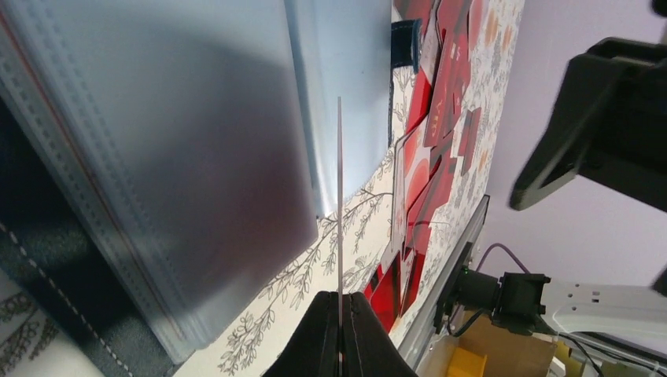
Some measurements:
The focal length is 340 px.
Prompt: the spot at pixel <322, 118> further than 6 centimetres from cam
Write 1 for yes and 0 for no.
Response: 1

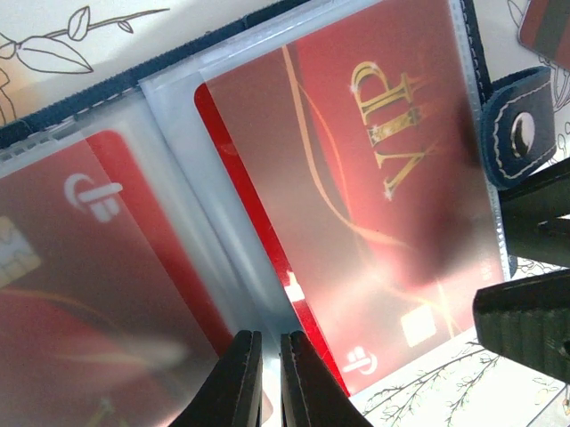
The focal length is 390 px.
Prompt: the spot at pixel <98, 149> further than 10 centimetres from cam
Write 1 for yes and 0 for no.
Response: 0

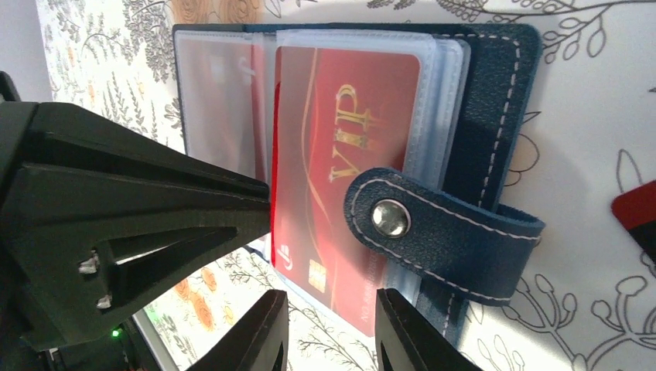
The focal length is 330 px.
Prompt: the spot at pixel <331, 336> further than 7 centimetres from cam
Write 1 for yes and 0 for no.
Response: 1

